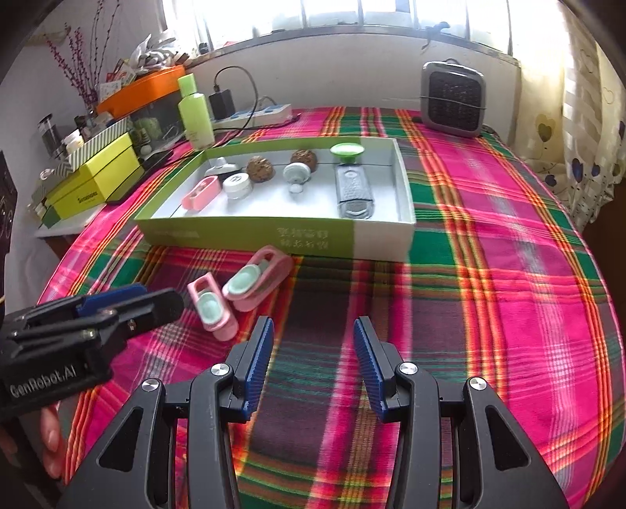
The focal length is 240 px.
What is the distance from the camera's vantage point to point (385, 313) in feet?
0.453

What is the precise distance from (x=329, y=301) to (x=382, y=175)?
0.158 meters

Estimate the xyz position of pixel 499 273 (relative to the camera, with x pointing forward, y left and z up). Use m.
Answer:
(0.141, -0.142, -0.008)

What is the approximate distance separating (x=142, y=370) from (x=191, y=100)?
0.416 metres

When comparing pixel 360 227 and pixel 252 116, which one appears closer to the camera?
pixel 360 227

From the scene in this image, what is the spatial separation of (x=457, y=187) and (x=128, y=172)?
606 millimetres

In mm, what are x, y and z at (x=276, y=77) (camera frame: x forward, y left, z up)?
(496, 93, 492)

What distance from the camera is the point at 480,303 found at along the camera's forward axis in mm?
129

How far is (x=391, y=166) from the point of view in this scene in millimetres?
241

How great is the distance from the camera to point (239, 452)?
9.3cm

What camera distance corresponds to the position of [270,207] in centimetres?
22.0

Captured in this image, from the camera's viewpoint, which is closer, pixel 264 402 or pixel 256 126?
pixel 264 402

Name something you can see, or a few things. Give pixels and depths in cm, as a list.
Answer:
- grey heater (454, 98): 27.5 cm

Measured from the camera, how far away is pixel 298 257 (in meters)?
0.175

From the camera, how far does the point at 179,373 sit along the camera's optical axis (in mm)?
125

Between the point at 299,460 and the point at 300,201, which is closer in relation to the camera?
the point at 299,460

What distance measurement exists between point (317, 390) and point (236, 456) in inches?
2.31

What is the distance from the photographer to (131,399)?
52mm
